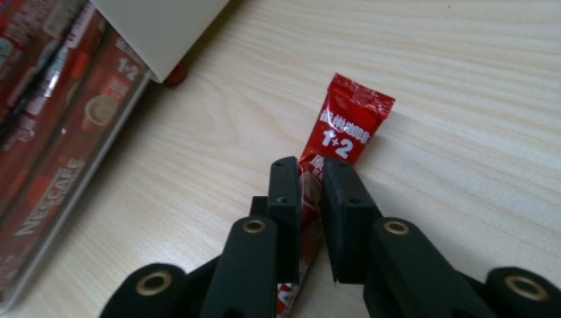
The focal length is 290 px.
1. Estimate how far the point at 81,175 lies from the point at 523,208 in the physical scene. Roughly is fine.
185 millimeters
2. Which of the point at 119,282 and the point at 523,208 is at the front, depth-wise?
the point at 523,208
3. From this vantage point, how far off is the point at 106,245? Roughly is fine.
138 millimeters
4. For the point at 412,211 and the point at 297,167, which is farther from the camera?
the point at 412,211
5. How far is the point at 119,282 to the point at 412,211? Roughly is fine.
130 millimeters
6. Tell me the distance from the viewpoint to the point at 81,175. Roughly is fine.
134 millimeters
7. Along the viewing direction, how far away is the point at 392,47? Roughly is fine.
148 millimeters
